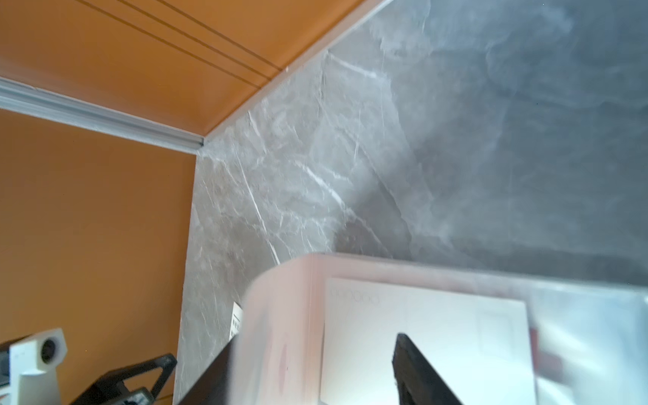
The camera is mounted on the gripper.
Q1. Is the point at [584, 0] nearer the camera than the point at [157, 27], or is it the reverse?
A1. The point at [584, 0].

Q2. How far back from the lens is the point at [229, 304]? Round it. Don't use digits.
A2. Forty-four centimetres.

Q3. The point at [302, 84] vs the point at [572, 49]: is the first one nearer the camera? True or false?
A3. False.

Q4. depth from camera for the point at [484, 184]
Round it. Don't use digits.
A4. Eighteen centimetres.

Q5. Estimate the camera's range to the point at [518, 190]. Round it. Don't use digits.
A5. Sixteen centimetres.

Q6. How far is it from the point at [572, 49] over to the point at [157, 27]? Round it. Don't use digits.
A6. Forty-six centimetres.

